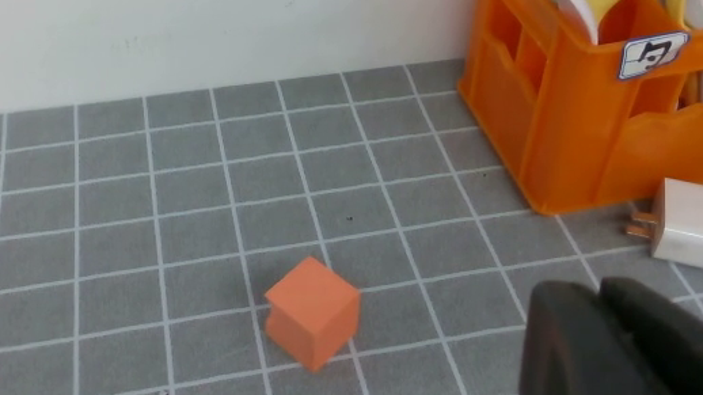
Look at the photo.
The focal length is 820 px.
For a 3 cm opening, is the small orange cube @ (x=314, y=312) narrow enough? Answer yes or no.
no

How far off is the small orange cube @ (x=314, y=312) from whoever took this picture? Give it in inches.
16.8

